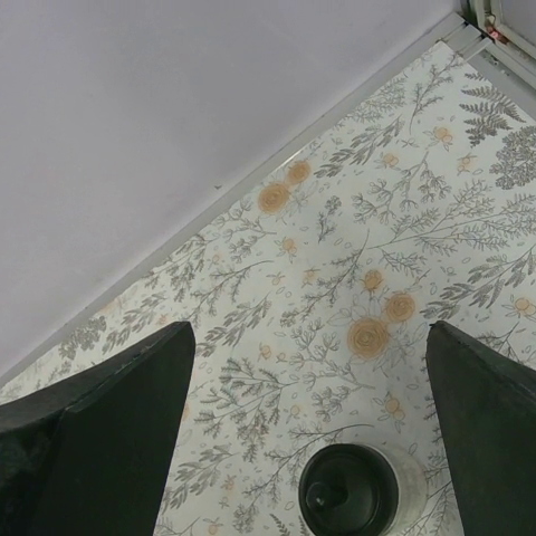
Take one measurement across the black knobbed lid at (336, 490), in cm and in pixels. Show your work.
Physical size: about 6.3 cm
Edge pixels: (299, 490), (398, 490)
Size in pixels = 398 - 299 = 99 px
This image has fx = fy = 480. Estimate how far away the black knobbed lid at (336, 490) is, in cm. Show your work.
Distance from the camera = focal length * physical size / size in pixels = 480 * 6.3 / 99 = 30.5 cm
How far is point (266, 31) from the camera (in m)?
0.466
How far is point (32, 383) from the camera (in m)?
0.619
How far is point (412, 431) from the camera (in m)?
0.404
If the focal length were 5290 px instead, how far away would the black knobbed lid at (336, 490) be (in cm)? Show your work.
Distance from the camera = focal length * physical size / size in pixels = 5290 * 6.3 / 99 = 336.6 cm
